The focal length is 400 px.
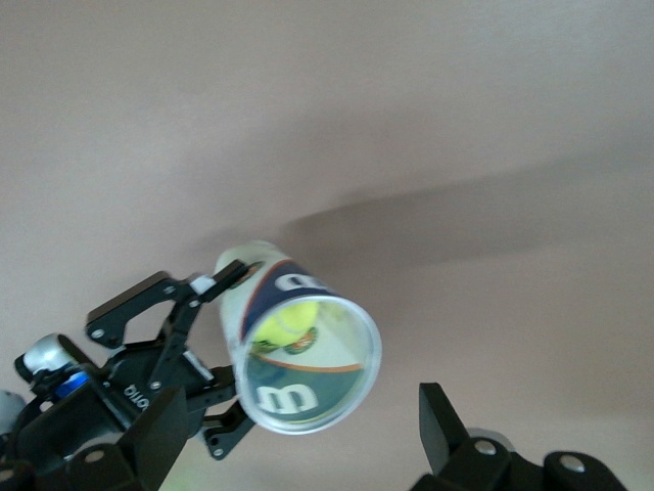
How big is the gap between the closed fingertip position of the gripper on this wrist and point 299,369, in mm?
95

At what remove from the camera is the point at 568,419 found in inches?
17.04

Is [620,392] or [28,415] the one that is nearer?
[28,415]

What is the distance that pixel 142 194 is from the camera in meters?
0.453

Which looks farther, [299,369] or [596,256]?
[596,256]

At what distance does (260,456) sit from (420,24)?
22.86 inches

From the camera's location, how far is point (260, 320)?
0.202 meters

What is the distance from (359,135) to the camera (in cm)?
36.9

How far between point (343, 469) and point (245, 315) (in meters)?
0.437

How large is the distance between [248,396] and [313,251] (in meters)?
0.228

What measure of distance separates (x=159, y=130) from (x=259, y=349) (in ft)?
0.933

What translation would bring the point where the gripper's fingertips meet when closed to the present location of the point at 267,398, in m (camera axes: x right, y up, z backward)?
(-0.027, -0.031, -0.073)

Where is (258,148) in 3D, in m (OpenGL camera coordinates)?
(-0.072, 0.099, -0.399)

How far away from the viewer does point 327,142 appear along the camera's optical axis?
0.379m

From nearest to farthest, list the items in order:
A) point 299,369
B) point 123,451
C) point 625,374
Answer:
point 123,451 < point 299,369 < point 625,374

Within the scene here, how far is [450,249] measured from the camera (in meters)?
0.391

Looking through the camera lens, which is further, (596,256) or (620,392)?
(620,392)

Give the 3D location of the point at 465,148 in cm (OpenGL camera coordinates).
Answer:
(12.1, 8.7, -35.1)

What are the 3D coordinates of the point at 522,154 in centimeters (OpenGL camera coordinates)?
(16.8, 8.0, -34.1)

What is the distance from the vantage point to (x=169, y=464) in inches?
5.18

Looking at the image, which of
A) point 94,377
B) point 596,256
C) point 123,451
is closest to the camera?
point 123,451

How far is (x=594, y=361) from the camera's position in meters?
0.399

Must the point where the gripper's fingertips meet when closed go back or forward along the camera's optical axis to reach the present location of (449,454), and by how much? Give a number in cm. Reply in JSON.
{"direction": "back", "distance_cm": 5.3}

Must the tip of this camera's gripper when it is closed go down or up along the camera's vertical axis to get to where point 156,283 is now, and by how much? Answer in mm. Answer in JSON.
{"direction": "up", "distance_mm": 40}

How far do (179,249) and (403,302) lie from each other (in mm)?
268

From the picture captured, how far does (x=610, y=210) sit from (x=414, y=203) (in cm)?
16.8

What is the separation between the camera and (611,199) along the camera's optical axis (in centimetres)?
33.7
